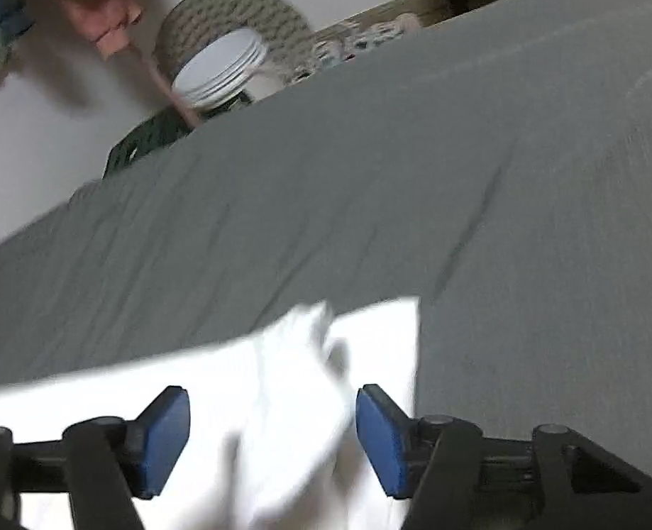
Which one is deeper in the image, the surface at [134, 245] or the surface at [405, 226]? Tell me briefly.
Looks like the surface at [134, 245].
The surface at [311, 264] — depth, in mm? A rough figure will do. Tell me briefly.
Close to 254 millimeters.
How far is the surface at [624, 233] from where the picture was taken, in mm? A rough figure will do. Tell me briefly.
I'd say 182 millimeters.
How far apart, point to point, are the surface at [352, 350] and the surface at [624, 233], in mm? A rough figure will do. Tell me briefly.
Looks like 120 millimeters.
how far is the surface at [134, 245] from the surface at [311, 264] in real life
(in mm) A rough figure will do. Tell me briefly.
The distance is about 161 millimeters.
Is the surface at [352, 350] nearer the camera than the surface at [549, 319] is? True or false?
false
How far does the surface at [549, 319] sit from the surface at [405, 226], in mm? A rough figure will do. Tell me briefly.
~84 millimeters
Estimate how far from the lens the surface at [631, 25] is. (in mm) A rough figure will do. Tell me briefly.
I'd say 246 millimeters.
